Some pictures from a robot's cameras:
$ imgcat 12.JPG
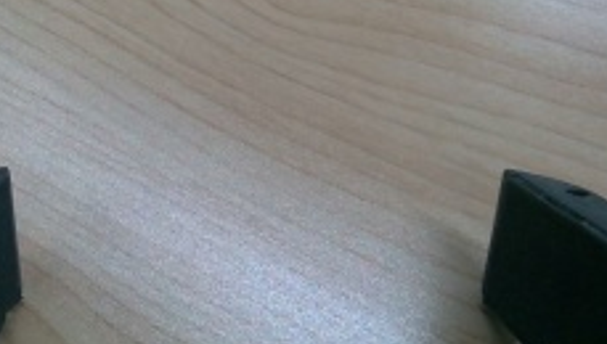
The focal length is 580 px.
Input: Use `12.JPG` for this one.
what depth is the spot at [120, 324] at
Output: About 9.5 cm.
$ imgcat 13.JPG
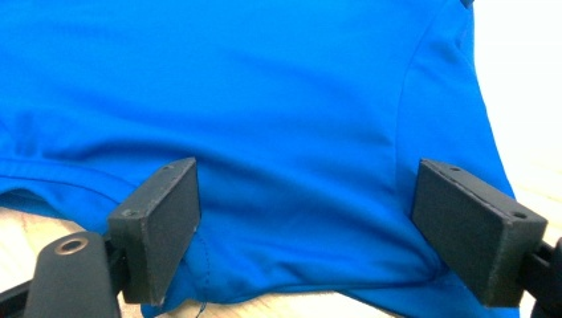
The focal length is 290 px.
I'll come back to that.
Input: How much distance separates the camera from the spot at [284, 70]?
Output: About 12.4 cm.
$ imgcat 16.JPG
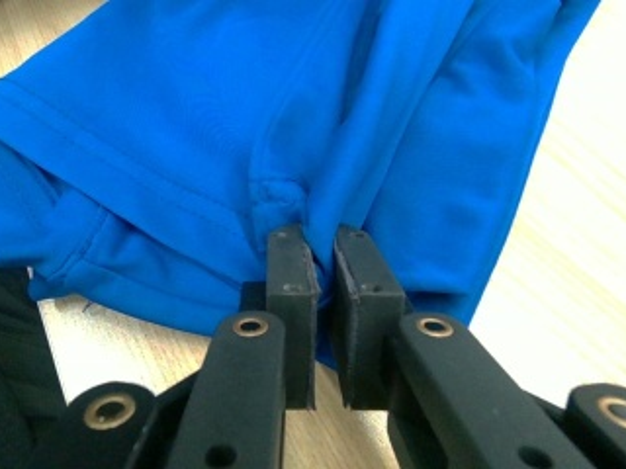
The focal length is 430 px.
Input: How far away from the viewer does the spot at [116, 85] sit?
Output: About 12.5 cm.
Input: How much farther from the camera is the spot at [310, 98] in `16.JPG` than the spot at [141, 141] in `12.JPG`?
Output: 2.1 cm.
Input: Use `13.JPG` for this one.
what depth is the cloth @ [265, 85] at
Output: About 12.0 cm.
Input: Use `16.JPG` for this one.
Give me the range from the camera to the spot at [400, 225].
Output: About 10.6 cm.
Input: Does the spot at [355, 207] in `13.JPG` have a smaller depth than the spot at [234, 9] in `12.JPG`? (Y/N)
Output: Y.
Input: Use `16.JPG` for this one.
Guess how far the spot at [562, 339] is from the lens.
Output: About 11.1 cm.
